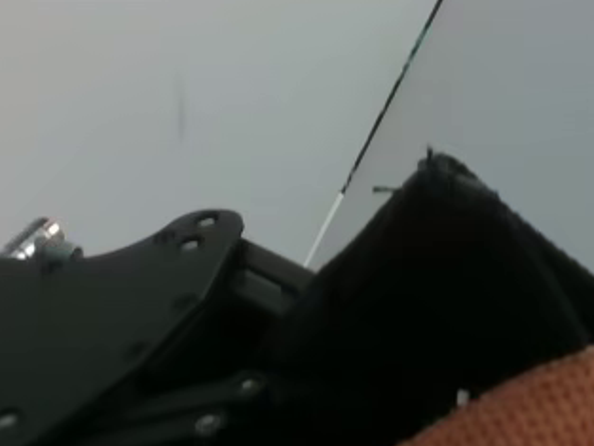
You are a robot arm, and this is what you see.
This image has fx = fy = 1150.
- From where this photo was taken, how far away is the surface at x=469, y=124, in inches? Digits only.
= 36.2
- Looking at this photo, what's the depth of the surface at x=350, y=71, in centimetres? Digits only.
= 102.5
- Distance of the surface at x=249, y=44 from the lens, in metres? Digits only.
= 0.972
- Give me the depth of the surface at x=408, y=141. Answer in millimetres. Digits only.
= 960
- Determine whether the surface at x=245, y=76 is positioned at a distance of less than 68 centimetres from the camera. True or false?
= False
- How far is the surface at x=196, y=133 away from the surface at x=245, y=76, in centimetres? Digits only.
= 6.6
